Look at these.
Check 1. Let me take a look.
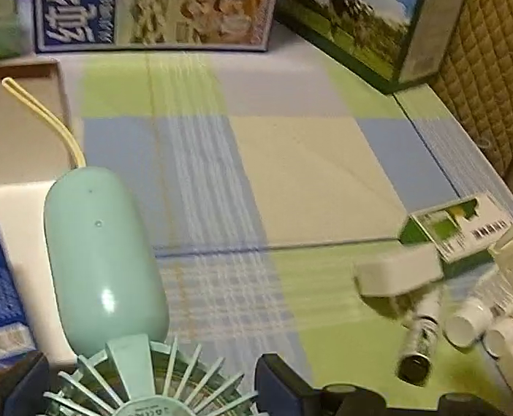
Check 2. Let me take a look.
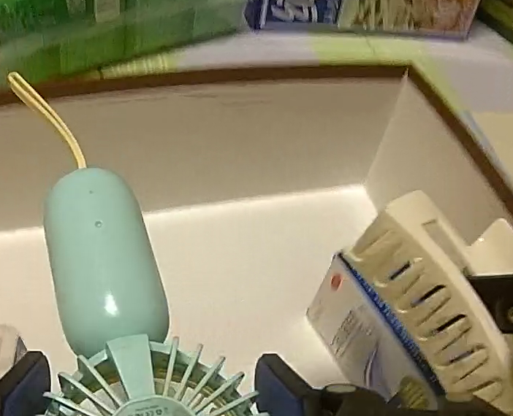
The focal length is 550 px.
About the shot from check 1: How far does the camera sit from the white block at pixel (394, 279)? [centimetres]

38.4

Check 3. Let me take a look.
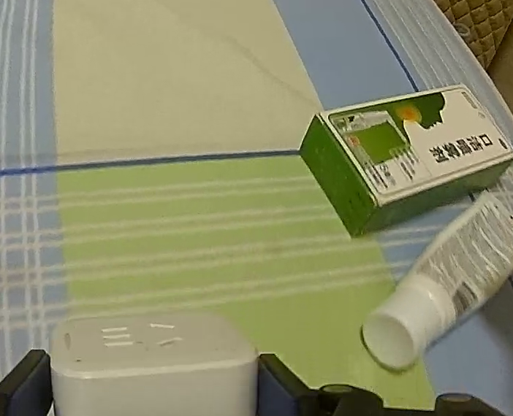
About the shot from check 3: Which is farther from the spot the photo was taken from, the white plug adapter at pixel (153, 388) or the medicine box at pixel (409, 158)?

medicine box

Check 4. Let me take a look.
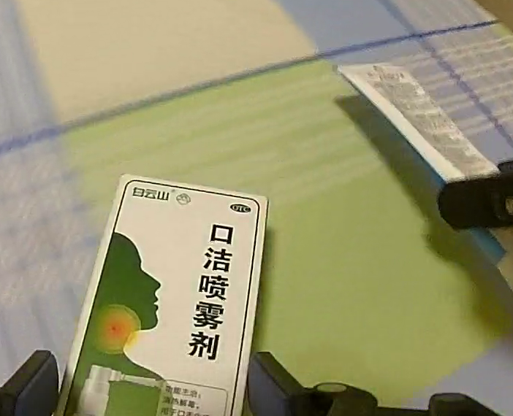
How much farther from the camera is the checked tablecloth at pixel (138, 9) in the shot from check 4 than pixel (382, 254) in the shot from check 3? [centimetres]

6.4

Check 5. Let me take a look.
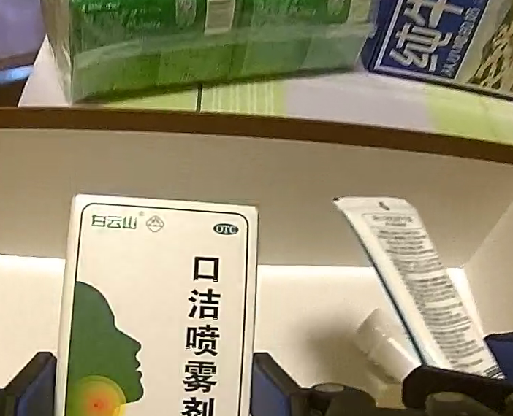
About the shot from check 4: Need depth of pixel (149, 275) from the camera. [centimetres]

18.4

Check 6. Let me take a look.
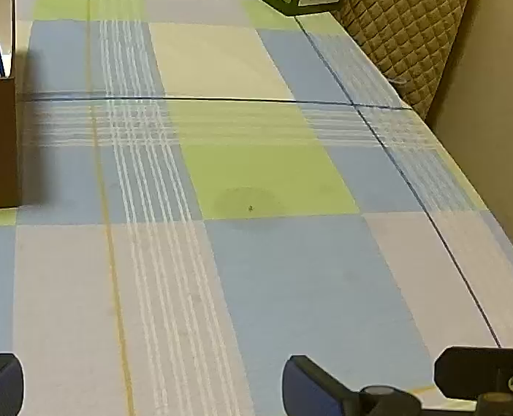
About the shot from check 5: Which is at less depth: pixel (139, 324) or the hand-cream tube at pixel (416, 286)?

pixel (139, 324)

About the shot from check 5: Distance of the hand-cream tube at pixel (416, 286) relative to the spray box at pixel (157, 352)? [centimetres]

10.1

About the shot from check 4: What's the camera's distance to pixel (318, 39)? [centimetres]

33.2

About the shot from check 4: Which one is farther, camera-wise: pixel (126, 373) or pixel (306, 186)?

pixel (306, 186)

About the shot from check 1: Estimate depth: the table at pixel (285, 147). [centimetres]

53.2

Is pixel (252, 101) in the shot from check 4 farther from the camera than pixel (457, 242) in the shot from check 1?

no

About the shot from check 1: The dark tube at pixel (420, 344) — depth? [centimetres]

36.5

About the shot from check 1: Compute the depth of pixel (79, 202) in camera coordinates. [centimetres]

16.0

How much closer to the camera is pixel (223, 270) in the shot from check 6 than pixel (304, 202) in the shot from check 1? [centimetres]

8.2

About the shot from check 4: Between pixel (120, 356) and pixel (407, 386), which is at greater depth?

pixel (407, 386)

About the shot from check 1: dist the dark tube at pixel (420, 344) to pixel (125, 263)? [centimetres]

27.7

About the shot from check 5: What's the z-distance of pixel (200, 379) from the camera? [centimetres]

14.1

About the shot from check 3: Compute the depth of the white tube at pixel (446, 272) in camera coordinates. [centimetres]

23.8

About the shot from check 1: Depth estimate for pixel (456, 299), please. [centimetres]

43.6

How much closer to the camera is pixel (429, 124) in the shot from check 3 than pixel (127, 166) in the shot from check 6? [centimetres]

18.2

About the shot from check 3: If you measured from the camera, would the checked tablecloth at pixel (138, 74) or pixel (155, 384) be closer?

pixel (155, 384)

